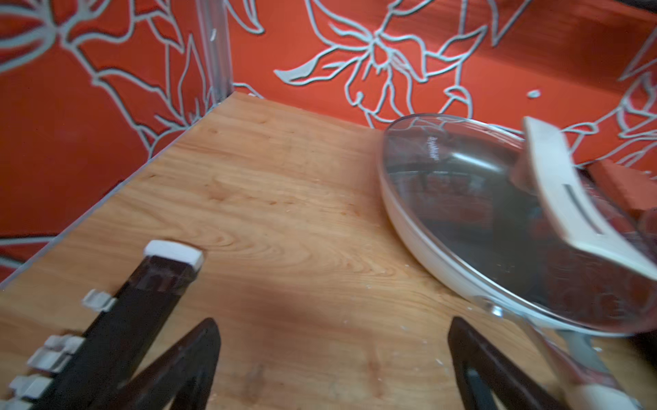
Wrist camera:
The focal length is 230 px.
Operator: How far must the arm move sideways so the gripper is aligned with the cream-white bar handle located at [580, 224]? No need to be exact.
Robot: right by 16 centimeters
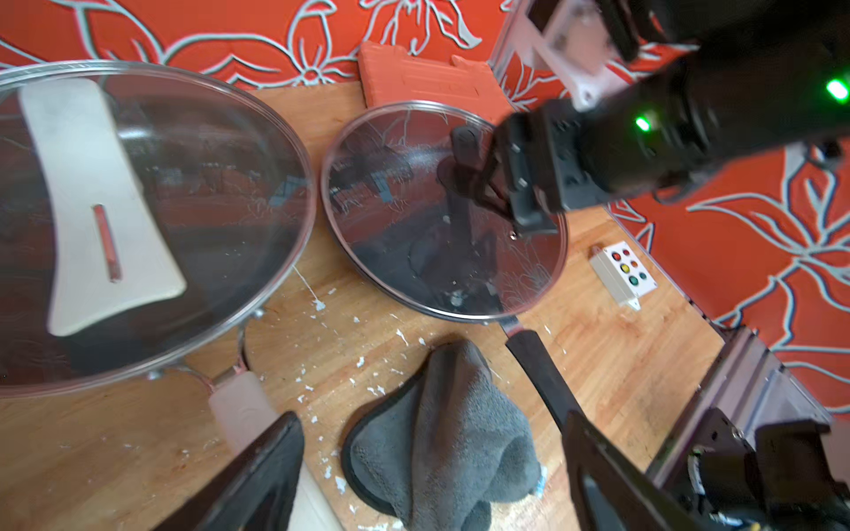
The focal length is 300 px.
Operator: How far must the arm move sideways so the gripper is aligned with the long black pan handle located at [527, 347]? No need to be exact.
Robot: right by 9 centimeters
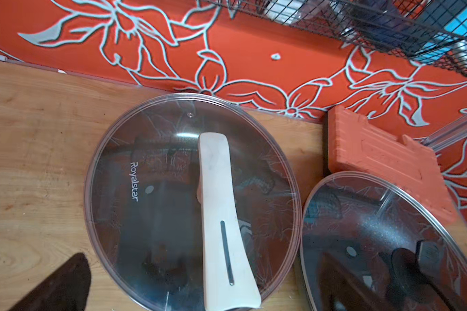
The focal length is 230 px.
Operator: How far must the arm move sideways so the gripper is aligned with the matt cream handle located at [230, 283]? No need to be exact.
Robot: right by 3 centimeters
